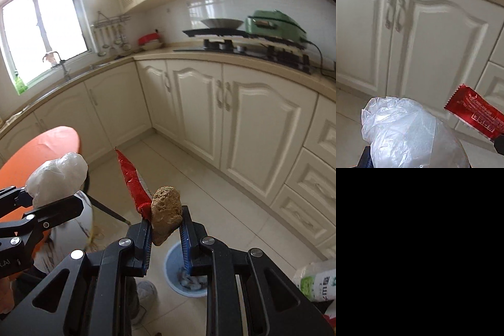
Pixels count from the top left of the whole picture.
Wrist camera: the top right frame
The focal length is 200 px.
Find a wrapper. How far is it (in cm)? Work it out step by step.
Position in the image: (484, 116)
Opposite edges: (480, 133), (497, 109)
Apparent span = √((497 − 480)² + (133 − 109)²) = 29 px
Real span ≈ 2.4 cm
Distance = focal length × real span / apparent span = 200 × 2.4 / 29 = 16.6 cm
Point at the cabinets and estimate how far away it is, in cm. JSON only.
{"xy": [362, 28], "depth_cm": 84.5}
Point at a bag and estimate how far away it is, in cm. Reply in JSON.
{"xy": [413, 150], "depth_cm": 8.7}
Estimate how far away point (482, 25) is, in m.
0.647
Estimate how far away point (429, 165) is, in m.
0.085
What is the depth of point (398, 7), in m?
0.720
